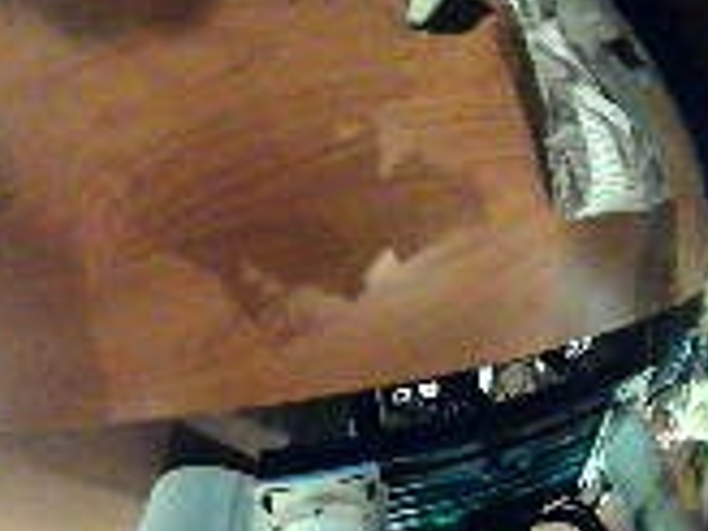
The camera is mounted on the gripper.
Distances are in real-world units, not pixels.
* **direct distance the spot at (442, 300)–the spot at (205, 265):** 0.136 m
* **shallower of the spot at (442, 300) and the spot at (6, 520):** the spot at (442, 300)
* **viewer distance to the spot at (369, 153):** 0.176 m
